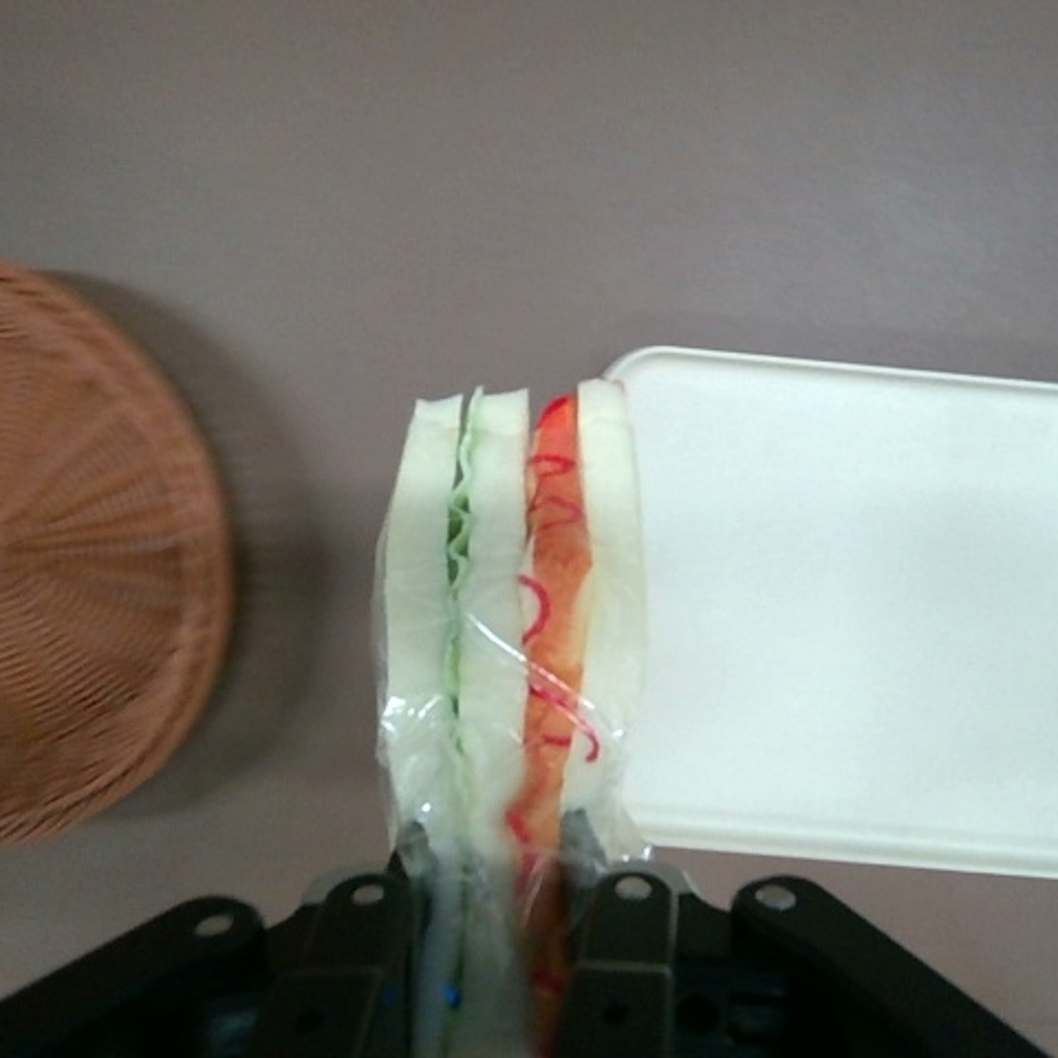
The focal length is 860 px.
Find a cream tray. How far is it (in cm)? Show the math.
Location: (955, 609)
Edge pixels: (927, 867), (968, 377)
Apparent size = sqrt((968 - 927)**2 + (867 - 377)**2) = 492 px
Real size ~ 27.1 cm
Distance = focal length * real size / apparent size = 860 * 27.1 / 492 = 47.4 cm
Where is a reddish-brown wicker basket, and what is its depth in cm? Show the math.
Location: (34, 554)
Edge pixels: (66, 294), (66, 825)
Apparent size = 825 - 294 = 531 px
Real size ~ 25.9 cm
Distance = focal length * real size / apparent size = 860 * 25.9 / 531 = 41.9 cm
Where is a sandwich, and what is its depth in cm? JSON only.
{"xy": [516, 627], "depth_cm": 12.7}
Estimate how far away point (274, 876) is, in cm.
49.0
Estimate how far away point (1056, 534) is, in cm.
44.4
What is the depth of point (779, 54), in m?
0.41
